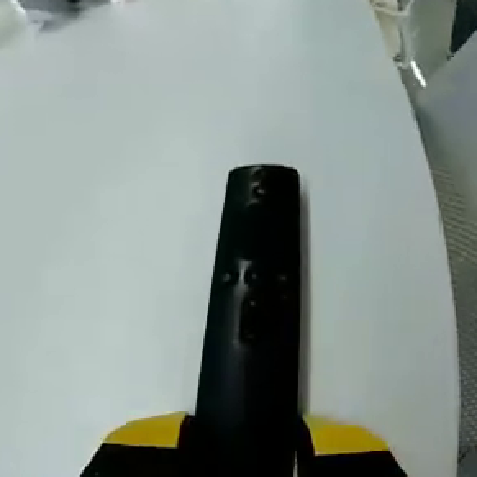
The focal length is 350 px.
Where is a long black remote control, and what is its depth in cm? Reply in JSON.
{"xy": [248, 407], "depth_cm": 10.3}
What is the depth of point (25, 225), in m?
0.176
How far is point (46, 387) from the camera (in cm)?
12.6
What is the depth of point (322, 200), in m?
0.182
